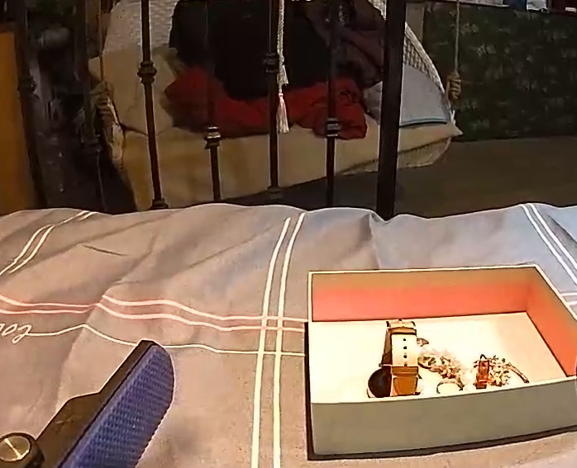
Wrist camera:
- Measure the straight-line distance from point (174, 44) to point (419, 260). Answer in feet. Return JSON.
- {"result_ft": 4.5}
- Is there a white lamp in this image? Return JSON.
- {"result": false}
